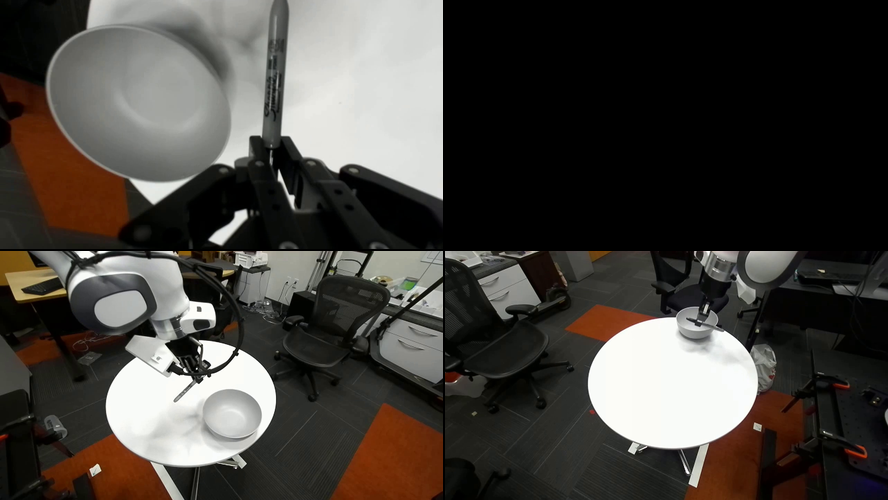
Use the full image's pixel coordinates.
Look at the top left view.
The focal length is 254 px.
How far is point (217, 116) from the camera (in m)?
0.271
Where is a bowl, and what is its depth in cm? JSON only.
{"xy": [148, 103], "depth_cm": 30.3}
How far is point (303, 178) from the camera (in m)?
0.120
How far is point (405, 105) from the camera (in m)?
0.291
